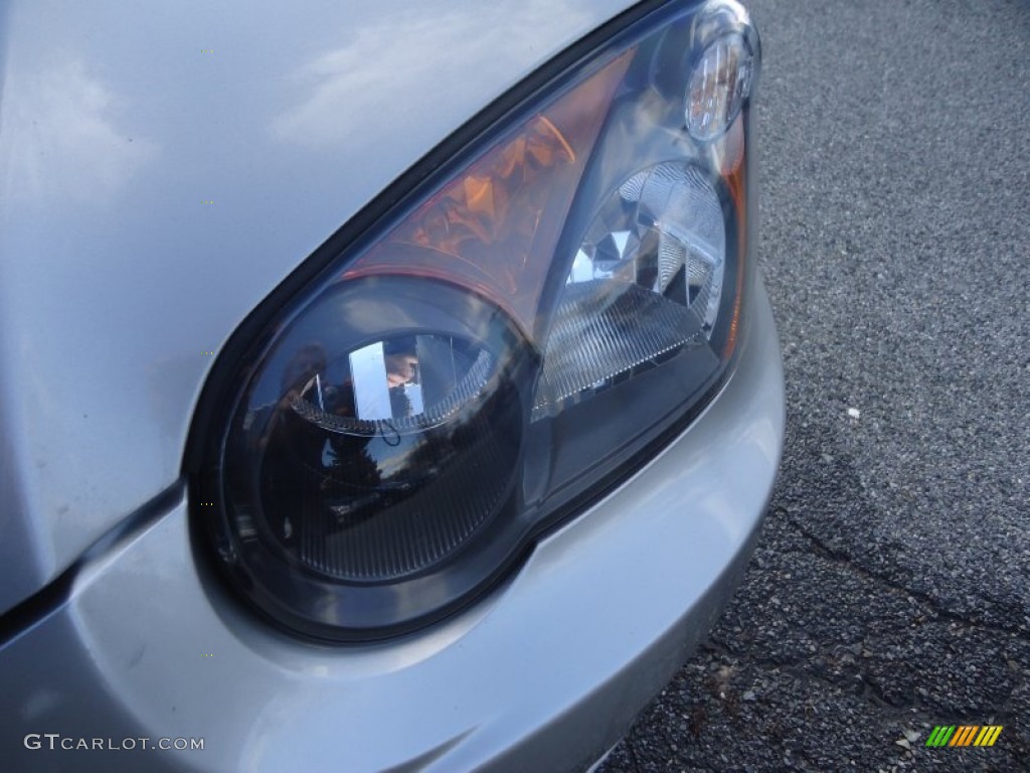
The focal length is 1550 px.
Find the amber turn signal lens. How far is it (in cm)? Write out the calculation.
Location: (505, 206)
Edges: (350, 278), (633, 51)
Span in pixels = √((633 − 350)² + (278 − 51)²) = 363 px
Real span ≈ 20.0 cm
Distance = focal length × real span ÷ span in pixels = 1550 × 20.0 ÷ 363 = 85.4 cm
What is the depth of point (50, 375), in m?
0.78
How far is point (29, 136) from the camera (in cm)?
80.6
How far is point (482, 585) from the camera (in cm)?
87.8
